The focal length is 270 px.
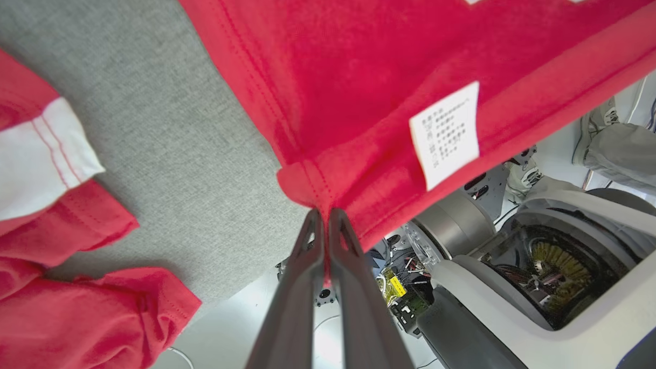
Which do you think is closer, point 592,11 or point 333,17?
point 333,17

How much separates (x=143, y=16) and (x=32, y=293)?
0.435ft

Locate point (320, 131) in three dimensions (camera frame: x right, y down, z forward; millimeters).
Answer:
(-4, -28, 139)

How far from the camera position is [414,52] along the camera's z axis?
136 mm

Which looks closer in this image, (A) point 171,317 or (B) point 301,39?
(B) point 301,39

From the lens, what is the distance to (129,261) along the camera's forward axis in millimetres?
149

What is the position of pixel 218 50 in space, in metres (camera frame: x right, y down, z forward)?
(-0.046, -0.056, 0.108)

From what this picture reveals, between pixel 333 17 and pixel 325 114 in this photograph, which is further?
pixel 325 114

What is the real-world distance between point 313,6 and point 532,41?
0.438ft

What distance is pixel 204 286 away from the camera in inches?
6.95

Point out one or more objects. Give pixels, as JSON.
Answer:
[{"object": "small white care label", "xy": [444, 132]}]

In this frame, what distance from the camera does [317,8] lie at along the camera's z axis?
0.112 metres

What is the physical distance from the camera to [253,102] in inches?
4.82

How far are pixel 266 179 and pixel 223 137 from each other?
3.3cm

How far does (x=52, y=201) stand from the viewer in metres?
0.098

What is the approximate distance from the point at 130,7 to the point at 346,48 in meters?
0.089

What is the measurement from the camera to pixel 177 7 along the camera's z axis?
0.326ft

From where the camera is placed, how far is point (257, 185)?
150 millimetres
